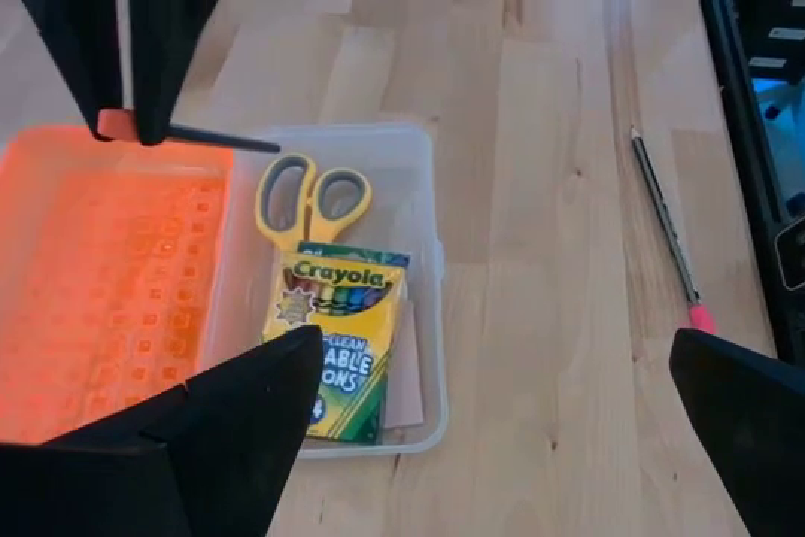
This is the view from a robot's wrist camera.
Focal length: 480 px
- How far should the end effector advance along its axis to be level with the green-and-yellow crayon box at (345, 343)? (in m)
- 0.133 metres
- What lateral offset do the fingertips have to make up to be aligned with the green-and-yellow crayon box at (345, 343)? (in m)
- 0.067 metres left
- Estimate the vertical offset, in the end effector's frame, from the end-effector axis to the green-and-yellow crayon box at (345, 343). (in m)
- 0.068 metres down
